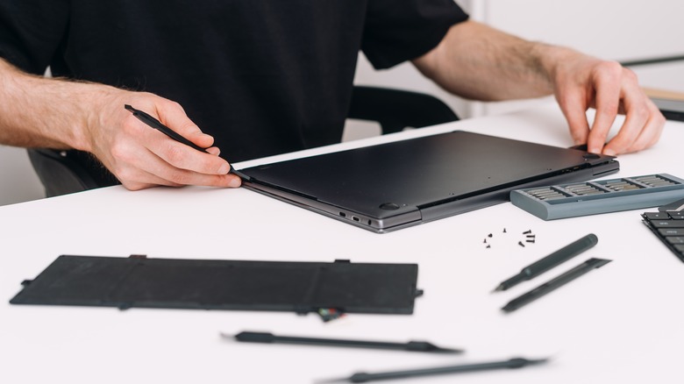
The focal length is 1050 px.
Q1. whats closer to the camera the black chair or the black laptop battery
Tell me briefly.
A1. The black laptop battery, by the look of it.

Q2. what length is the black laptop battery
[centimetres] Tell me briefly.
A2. Around 27.5 centimetres long.

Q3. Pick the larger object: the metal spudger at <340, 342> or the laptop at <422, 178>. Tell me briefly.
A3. The laptop, at its longest.

